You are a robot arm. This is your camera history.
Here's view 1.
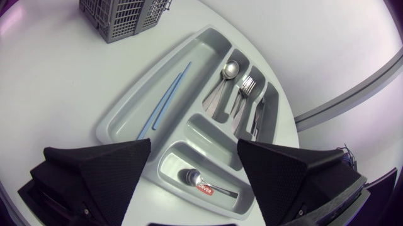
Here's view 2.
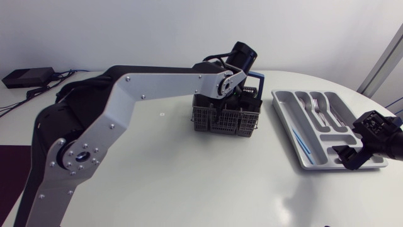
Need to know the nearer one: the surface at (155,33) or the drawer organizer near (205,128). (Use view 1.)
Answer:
the drawer organizer near (205,128)
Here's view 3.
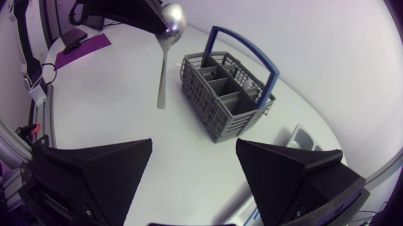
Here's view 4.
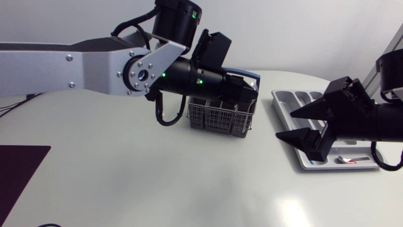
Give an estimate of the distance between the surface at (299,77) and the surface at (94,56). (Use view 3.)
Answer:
about 96.9 centimetres
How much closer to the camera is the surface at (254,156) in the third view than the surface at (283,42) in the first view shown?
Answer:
43.6 centimetres
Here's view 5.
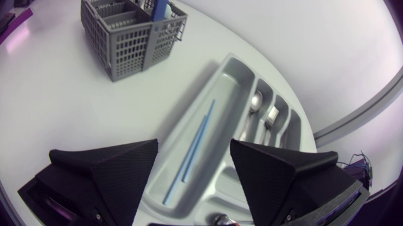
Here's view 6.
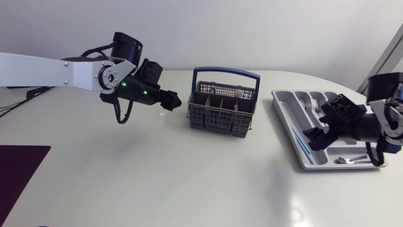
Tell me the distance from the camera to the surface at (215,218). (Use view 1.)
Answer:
about 19.8 centimetres
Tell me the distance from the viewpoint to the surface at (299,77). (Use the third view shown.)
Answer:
about 53.5 centimetres
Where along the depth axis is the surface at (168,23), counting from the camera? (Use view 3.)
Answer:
about 13.1 centimetres
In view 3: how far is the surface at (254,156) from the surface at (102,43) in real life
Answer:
about 84.4 centimetres
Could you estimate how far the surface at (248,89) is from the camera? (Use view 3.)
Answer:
about 30.6 centimetres
